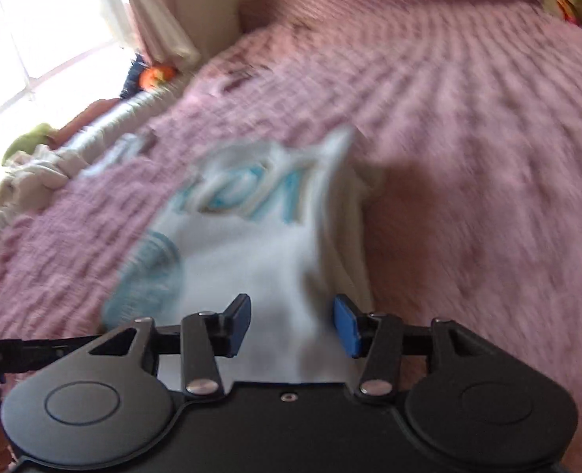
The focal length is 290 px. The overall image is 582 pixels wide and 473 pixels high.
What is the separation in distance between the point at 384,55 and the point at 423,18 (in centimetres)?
62.5

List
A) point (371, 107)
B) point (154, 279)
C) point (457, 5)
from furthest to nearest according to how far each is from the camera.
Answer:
point (457, 5)
point (371, 107)
point (154, 279)

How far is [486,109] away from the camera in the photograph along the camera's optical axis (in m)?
0.309

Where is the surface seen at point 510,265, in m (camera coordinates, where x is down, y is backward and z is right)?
(0.020, -0.157, 0.146)

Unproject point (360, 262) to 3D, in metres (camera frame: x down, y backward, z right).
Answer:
(0.017, -0.196, 0.046)

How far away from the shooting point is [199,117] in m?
0.853

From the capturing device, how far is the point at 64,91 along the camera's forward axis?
136.1cm

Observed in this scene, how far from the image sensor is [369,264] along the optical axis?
0.203 meters

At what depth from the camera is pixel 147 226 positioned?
0.373 m

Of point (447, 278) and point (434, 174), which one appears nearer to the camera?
point (447, 278)

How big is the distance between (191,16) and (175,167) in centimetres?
148.4

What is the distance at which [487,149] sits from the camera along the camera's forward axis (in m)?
0.250

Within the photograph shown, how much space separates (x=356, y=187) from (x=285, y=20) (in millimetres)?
1867

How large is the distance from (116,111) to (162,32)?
509 millimetres

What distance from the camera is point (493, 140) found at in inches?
10.16

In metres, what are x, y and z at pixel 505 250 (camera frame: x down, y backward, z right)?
(0.010, -0.167, 0.149)

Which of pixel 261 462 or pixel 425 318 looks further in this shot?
pixel 425 318

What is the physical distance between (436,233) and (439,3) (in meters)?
1.666

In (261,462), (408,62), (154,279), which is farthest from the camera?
(408,62)

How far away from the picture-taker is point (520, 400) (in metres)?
0.042

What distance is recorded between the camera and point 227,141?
538 millimetres

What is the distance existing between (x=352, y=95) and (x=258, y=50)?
1.179m

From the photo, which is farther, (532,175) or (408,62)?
(408,62)
